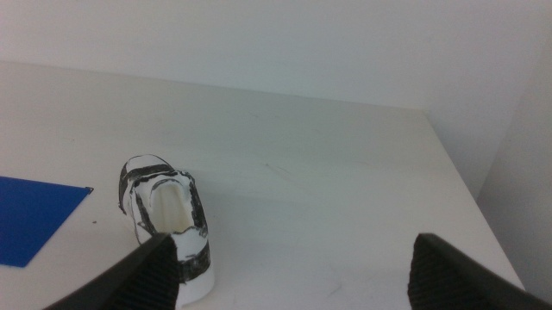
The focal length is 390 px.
Relative to the camera, pixel (425, 161) sits at a depth of 51 centimeters.
The actual distance between pixel (349, 45) and pixel (381, 275) is close to 37 centimeters.
The depth of pixel (210, 122) is 54 centimeters.
Measured point to point, pixel (46, 298) and pixel (437, 74) are 57 centimeters apart.
Of pixel (46, 298) and pixel (349, 45), the camera is closer to pixel (46, 298).
In camera coordinates, pixel (381, 275) has a depth of 33 centimeters.
In this photo, of pixel (437, 74) and pixel (201, 197), the more distant one is pixel (437, 74).
